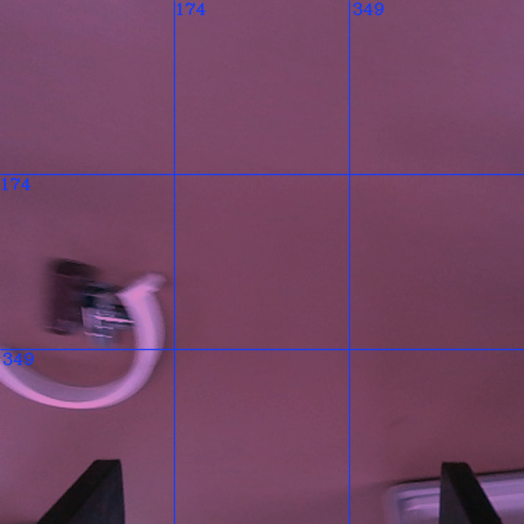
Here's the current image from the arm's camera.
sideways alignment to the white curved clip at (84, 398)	8 inches left.
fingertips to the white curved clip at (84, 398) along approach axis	13 inches.
